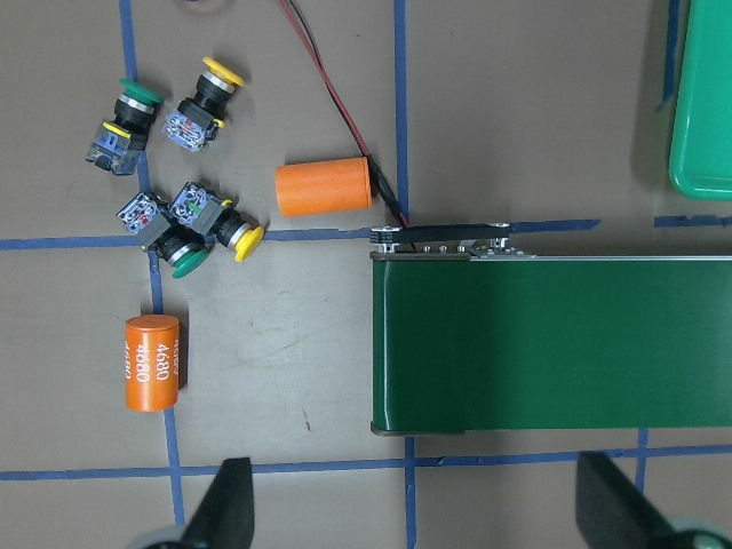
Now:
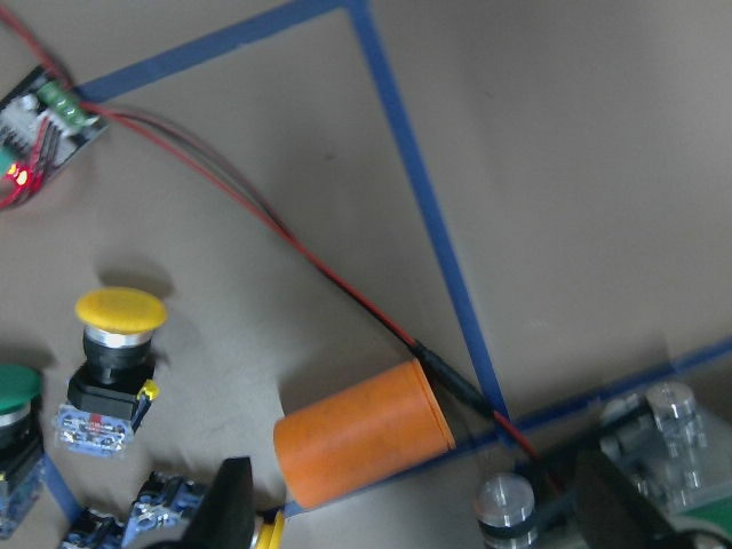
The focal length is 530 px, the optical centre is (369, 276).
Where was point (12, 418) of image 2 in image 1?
[145, 108]
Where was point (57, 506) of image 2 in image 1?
[138, 185]
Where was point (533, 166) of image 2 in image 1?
[462, 77]
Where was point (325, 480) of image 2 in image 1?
[296, 196]
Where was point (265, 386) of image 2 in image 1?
[279, 153]
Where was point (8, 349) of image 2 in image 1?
[150, 81]
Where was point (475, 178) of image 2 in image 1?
[429, 73]
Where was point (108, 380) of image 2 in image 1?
[202, 105]
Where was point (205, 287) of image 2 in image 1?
[266, 83]
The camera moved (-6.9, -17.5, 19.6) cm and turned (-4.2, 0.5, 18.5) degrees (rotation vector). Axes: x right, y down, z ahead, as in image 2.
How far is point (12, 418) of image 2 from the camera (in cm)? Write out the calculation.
Same point in image 1: (145, 108)
Lens distortion: small
With the camera's turn undone = (145, 108) rotated by (4.2, -0.5, -18.5) degrees = (86, 148)
Shift in y = 148 - 418 = -270 px
Pixels from centre = 148 - 276 = -128 px
Depth = (focal length * move down - pixels from centre * move ahead) / shift = (530 * (-17.5) - (-128) * 19.6) / (-270) = (-9275 - (-2508.8)) / (-270) = -6766.2 / (-270) = 25.1 cm
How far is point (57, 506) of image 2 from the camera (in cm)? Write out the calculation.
Same point in image 1: (138, 185)
Lens distortion: small
With the camera's turn undone = (138, 185) rotated by (4.2, -0.5, -18.5) degrees = (107, 225)
Shift in y = 225 - 506 = -281 px
Pixels from centre = 225 - 276 = -51 px
Depth = (focal length * move down - pixels from centre * move ahead) / shift = (530 * (-17.5) - (-51) * 19.6) / (-281) = (-9275 - (-999.6)) / (-281) = -8275.4 / (-281) = 29.4 cm
